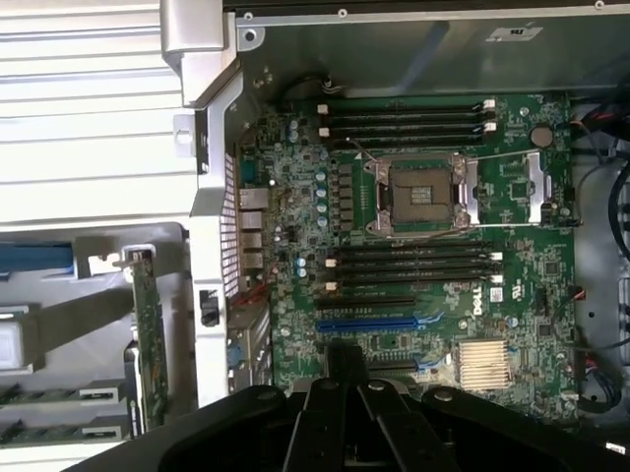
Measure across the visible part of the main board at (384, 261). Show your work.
Physical size: about 30.0 cm
Opposite edges: (246, 265), (573, 256)
Size in the image = sqrt((573 - 246)^2 + (265 - 256)^2) = 327 px
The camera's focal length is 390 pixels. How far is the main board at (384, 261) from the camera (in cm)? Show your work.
Depth = focal length * physical size / size in the image = 390 * 30.0 / 327 = 35.8 cm
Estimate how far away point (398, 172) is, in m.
0.353
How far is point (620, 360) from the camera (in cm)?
36.0
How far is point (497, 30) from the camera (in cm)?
23.8
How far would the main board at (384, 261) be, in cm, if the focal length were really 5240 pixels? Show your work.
Depth = focal length * physical size / size in the image = 5240 * 30.0 / 327 = 480.7 cm
